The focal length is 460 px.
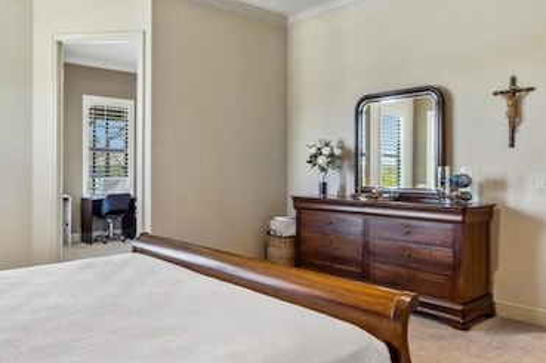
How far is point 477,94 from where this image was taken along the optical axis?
12.6ft

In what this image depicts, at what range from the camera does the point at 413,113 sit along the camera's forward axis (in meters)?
4.22

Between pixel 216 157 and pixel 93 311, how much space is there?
303cm

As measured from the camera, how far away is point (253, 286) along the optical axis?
193 cm

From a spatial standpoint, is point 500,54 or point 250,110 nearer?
point 500,54

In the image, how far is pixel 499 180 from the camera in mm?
3735

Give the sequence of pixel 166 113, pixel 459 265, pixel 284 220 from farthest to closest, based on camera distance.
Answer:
pixel 284 220, pixel 166 113, pixel 459 265

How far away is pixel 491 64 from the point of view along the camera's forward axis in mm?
3749

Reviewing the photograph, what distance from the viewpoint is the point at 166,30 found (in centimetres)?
411

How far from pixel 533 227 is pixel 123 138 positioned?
5.86 meters

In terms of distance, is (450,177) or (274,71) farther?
(274,71)

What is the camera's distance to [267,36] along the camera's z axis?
5.03m

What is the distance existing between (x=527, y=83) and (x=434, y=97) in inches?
26.6

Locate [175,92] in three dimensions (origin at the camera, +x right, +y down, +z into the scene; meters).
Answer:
(-0.92, -0.83, 4.19)

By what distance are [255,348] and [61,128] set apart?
3.43 meters

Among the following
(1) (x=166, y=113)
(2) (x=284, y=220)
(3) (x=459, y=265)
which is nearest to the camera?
(3) (x=459, y=265)

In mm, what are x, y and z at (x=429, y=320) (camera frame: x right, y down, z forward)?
(1151, 1036, 3609)

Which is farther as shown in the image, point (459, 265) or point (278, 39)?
point (278, 39)

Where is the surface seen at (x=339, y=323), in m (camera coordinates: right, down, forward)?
(0.20, 0.45, 1.51)

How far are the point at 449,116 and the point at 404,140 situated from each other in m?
0.42

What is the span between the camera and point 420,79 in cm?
416

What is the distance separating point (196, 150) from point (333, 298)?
9.75ft

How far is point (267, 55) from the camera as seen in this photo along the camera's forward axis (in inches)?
198
